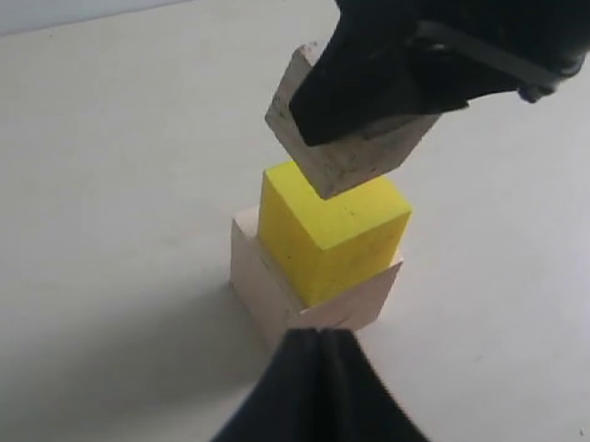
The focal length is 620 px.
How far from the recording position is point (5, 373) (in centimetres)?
39.9

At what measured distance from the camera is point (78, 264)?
450 millimetres

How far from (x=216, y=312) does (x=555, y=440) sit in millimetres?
242

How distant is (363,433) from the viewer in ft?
0.264

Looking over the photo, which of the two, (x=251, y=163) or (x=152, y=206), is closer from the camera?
(x=152, y=206)

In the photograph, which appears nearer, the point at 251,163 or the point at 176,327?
the point at 176,327

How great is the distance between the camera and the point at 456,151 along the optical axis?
556 millimetres

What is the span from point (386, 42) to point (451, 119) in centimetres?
39.7

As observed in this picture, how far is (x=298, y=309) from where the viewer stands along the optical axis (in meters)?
0.355

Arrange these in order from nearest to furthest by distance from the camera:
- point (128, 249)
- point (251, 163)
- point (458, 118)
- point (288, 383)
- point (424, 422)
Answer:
1. point (288, 383)
2. point (424, 422)
3. point (128, 249)
4. point (251, 163)
5. point (458, 118)

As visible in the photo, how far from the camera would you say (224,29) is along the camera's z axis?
0.627 m

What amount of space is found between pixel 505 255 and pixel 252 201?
207mm

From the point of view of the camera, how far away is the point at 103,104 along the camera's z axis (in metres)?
0.546

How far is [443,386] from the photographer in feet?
1.379

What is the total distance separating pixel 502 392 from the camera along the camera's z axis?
1.383ft

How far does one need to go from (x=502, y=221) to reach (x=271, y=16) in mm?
322

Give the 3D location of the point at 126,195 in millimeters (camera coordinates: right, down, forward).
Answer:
(-132, -20, 490)

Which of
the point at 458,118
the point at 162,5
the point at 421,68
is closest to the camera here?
the point at 421,68

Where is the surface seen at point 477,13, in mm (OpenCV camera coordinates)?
(59, -67, 197)

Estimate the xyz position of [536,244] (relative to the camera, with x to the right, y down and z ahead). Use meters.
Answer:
(0.198, 0.019, 0.501)

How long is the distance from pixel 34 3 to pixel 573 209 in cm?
51.6

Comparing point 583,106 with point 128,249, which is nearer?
point 128,249

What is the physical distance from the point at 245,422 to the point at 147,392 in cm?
33.9
